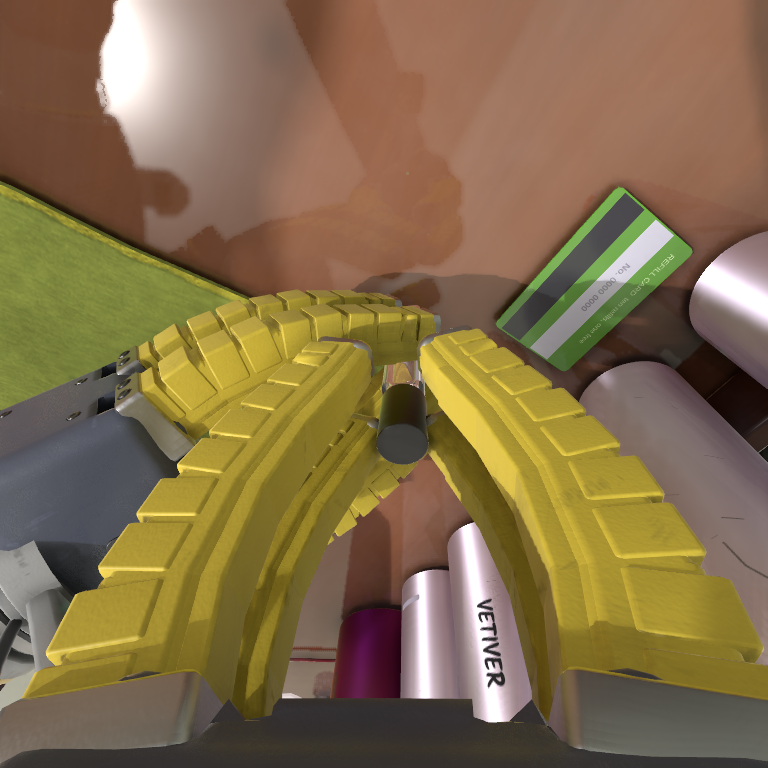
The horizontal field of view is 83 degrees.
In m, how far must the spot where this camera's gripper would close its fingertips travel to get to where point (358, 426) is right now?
0.02

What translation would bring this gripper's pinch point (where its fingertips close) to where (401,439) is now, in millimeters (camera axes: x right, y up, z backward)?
(0, -14, 6)

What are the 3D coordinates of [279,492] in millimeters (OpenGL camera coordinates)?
(-23, -23, -94)

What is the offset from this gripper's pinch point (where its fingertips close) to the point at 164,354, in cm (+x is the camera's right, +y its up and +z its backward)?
(-8.3, 1.5, -0.5)

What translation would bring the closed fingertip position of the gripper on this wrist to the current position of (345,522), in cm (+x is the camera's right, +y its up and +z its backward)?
(-2.2, -5.4, -3.5)

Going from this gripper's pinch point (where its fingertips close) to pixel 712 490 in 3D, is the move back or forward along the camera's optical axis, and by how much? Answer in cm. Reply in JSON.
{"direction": "forward", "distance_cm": 2.2}

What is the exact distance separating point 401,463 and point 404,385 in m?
0.03

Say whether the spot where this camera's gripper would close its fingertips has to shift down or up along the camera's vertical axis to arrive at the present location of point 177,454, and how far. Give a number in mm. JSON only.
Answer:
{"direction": "down", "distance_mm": 18}

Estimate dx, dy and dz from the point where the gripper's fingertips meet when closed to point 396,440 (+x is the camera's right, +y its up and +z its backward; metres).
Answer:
(-0.001, -0.014, 0.005)

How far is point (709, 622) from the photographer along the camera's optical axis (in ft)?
0.18

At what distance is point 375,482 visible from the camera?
0.18 meters

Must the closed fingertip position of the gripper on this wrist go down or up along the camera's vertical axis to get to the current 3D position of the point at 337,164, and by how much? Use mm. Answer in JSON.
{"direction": "up", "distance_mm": 108}

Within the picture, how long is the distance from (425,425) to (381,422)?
0.01 meters

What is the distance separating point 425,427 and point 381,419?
15mm

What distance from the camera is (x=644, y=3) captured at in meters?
0.17

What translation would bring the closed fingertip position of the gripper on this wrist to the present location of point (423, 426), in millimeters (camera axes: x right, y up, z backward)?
(8, -10, 4)

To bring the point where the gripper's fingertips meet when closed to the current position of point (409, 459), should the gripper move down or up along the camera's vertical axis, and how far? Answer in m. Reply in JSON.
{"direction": "down", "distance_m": 0.021}

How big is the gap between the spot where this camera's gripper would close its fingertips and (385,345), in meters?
0.02

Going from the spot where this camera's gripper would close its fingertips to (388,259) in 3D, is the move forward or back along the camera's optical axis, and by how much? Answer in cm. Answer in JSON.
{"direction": "forward", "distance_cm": 8.0}

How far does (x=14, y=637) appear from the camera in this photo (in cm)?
11.9
